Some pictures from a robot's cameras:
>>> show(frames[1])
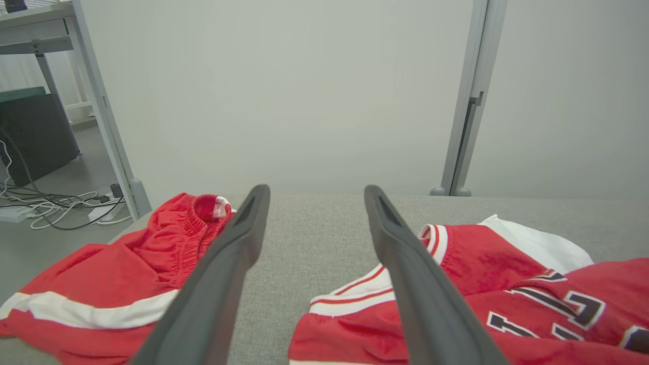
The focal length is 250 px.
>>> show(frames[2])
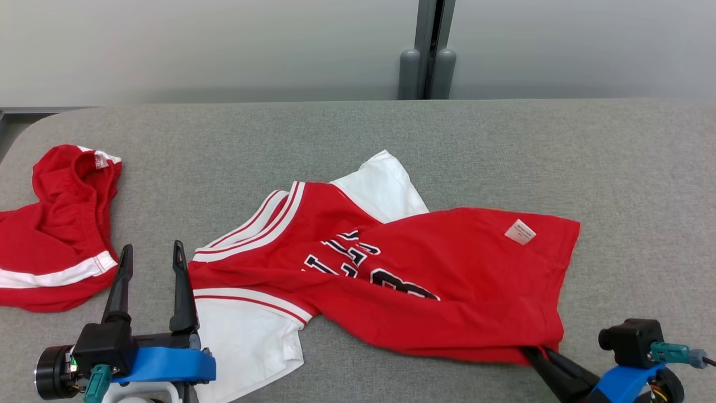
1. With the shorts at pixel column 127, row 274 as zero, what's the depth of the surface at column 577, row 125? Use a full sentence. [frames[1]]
Compared with the shorts at pixel column 127, row 274, the surface at column 577, row 125 is farther from the lens by 38.2 centimetres.
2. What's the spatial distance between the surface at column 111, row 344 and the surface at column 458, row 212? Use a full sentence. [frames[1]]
Going straight from the surface at column 111, row 344 to the surface at column 458, row 212 covers 42.6 centimetres.
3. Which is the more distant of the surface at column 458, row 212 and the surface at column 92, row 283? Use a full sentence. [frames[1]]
Of the pair the surface at column 458, row 212 and the surface at column 92, row 283, the one farther out is the surface at column 458, row 212.
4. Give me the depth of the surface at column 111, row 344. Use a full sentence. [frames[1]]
By my estimate, the surface at column 111, row 344 is 18.5 centimetres from the camera.
